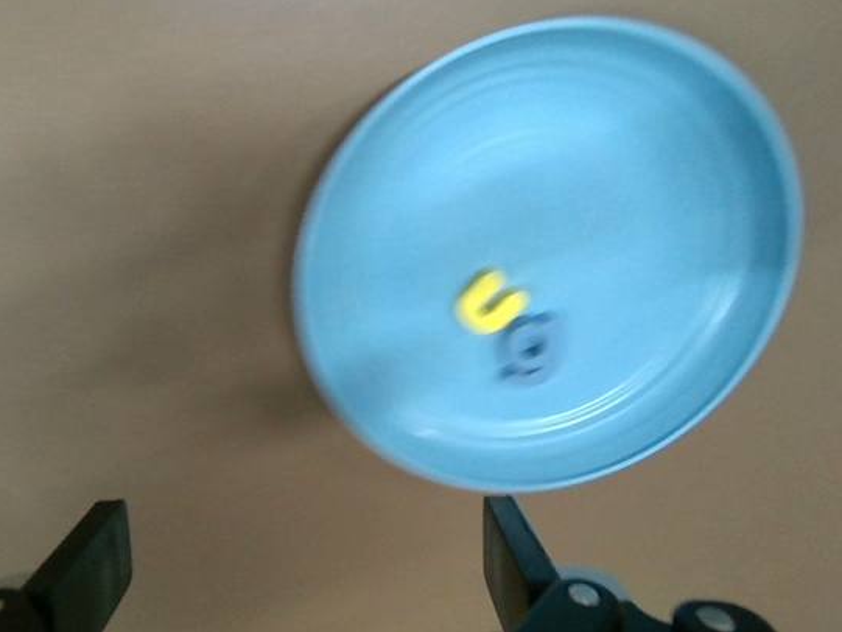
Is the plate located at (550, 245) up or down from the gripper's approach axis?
Shift up.
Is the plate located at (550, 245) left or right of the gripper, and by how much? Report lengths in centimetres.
Approximately 9.6 centimetres right.
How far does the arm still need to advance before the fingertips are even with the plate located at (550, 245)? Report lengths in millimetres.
Around 94 millimetres to go.
